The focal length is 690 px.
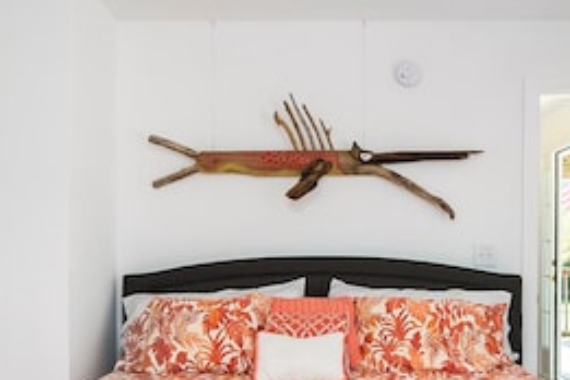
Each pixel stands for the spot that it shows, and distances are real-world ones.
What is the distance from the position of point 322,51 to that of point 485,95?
0.91m

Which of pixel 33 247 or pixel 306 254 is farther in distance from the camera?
pixel 306 254

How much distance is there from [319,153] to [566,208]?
4.99 m

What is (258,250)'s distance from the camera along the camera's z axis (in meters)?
3.70

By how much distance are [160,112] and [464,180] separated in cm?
168

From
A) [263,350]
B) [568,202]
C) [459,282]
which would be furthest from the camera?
[568,202]

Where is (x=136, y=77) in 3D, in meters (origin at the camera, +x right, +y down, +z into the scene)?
(-0.80, -0.60, 3.85)

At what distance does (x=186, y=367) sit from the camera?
2945mm

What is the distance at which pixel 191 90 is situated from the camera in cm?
382

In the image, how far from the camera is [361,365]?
2.96m

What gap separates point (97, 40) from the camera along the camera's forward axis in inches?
139

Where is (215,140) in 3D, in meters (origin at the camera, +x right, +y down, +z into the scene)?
(-0.37, -0.26, 3.78)

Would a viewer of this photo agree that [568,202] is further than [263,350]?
Yes

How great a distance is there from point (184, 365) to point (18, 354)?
77 cm

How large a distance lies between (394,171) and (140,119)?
140cm

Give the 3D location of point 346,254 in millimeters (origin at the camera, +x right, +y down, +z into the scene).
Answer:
(332, 352, 3679)

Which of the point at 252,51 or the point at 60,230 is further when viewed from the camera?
the point at 252,51

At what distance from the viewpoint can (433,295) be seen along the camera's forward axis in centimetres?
330

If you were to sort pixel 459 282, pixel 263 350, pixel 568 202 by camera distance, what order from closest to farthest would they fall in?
1. pixel 263 350
2. pixel 459 282
3. pixel 568 202

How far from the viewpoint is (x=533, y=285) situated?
142 inches

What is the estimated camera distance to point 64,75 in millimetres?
3169

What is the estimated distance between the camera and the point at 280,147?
3757mm

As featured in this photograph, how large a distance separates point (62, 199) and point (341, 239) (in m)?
1.43
